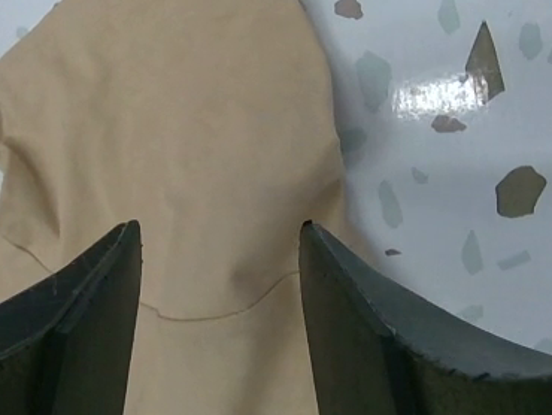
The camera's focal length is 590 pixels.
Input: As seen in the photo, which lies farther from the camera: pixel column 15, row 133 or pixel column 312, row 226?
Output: Of pixel column 15, row 133 and pixel column 312, row 226, the one sitting further away is pixel column 15, row 133.
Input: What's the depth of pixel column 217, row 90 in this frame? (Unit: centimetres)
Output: Along the camera's viewing axis, pixel column 217, row 90 is 23.8 cm out.
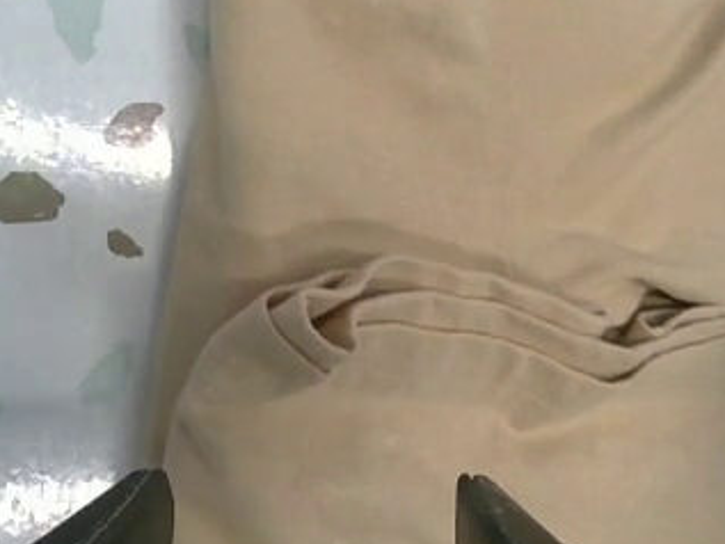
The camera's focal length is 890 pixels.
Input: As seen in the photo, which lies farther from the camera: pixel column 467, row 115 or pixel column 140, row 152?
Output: Of pixel column 467, row 115 and pixel column 140, row 152, the one sitting further away is pixel column 467, row 115.
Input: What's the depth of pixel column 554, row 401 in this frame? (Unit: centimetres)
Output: Along the camera's viewing axis, pixel column 554, row 401 is 25.8 cm out.
